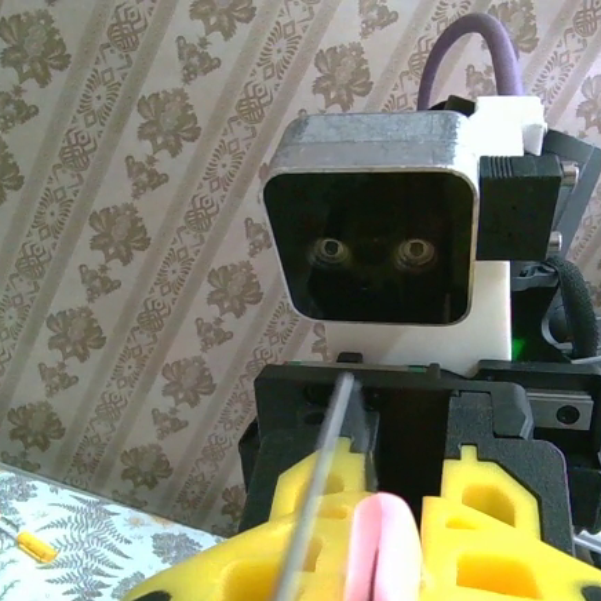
Input: How far is the blade at (334, 423) displaced sideways from the gripper fingers? [centimeters] A rough figure will do.
Output: 1 centimetre to the left
Input: find the forward offset of the blade at (334, 423) from the fingertips along the gripper's axis
[centimeters] A rough figure will do.
Output: approximately 3 centimetres
